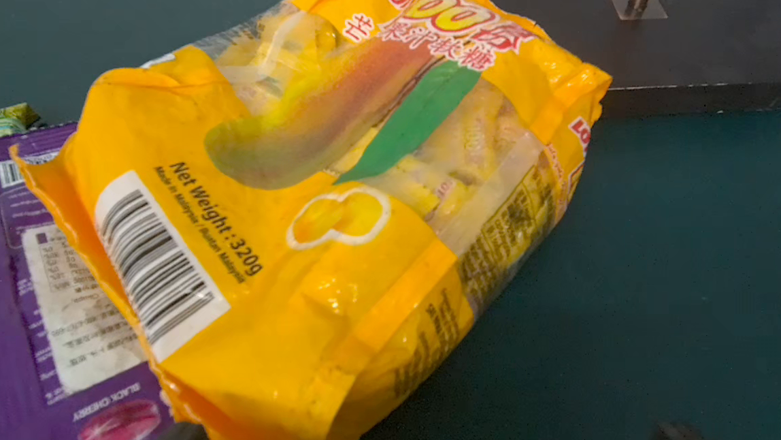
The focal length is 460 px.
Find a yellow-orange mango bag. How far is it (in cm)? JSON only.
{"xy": [301, 189], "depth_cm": 14.2}
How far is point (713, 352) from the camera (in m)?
0.170
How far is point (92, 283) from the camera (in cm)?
14.1
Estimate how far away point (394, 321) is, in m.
0.120
